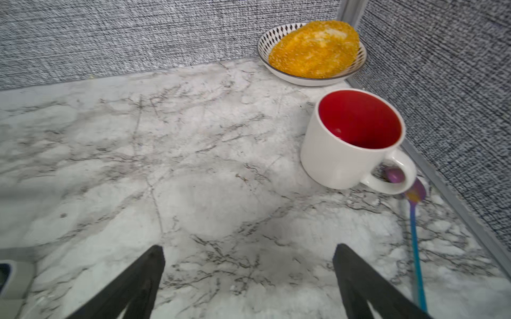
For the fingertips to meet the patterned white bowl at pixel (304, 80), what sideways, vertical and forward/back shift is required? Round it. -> 9 centimeters to the right, 6 centimeters up, 27 centimeters forward
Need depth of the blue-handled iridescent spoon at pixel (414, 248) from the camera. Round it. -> 18 centimeters
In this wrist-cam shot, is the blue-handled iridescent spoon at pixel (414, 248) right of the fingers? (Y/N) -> Y
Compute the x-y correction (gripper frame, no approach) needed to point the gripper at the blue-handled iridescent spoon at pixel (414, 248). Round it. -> 17 centimeters to the right, 7 centimeters down
